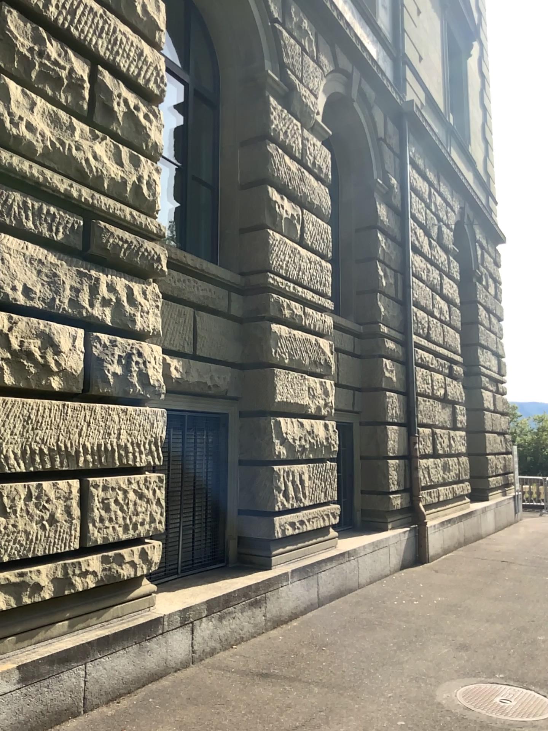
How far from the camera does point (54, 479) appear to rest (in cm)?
385

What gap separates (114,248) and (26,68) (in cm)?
130

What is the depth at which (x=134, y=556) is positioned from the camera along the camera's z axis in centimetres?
442

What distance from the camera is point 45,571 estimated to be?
375 cm

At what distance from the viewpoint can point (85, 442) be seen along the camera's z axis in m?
4.09

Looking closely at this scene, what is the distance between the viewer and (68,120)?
169 inches

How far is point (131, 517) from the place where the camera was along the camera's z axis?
4.43 meters

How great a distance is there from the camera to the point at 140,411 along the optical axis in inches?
181

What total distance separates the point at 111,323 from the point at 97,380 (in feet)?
1.53

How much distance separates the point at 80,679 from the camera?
3752 millimetres

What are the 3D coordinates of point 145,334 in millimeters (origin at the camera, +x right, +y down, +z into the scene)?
(-1010, -186, 4805)

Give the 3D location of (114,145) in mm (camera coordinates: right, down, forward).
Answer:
(-1243, -1660, 4742)

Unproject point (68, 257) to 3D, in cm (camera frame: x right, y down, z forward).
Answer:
(-141, -69, 417)

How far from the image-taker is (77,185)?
4.32m
